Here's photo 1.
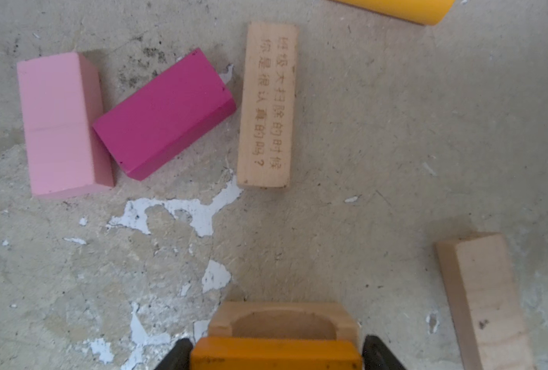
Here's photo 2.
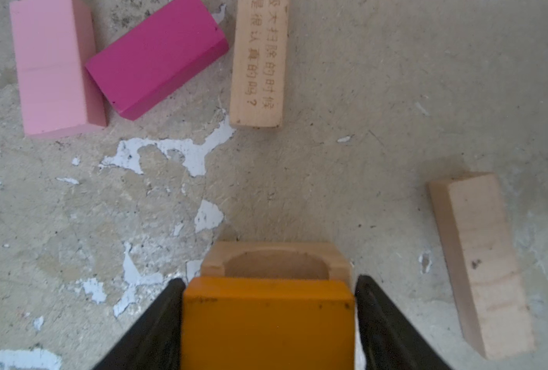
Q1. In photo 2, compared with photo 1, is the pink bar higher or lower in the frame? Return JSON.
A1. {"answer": "higher"}

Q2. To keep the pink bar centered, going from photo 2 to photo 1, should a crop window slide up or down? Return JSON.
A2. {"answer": "down"}

